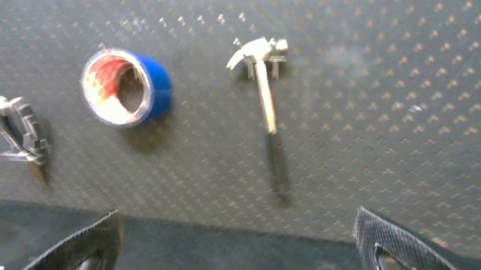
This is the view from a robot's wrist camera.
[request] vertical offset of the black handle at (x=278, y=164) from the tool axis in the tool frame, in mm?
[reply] It's 110 mm down.
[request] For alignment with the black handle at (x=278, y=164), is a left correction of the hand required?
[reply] no
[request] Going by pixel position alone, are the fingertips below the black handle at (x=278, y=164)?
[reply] Yes.
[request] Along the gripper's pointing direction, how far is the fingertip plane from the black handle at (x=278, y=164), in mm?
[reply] Estimated 194 mm.
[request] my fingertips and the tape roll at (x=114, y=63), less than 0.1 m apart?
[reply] no
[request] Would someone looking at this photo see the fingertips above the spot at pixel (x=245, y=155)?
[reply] No.
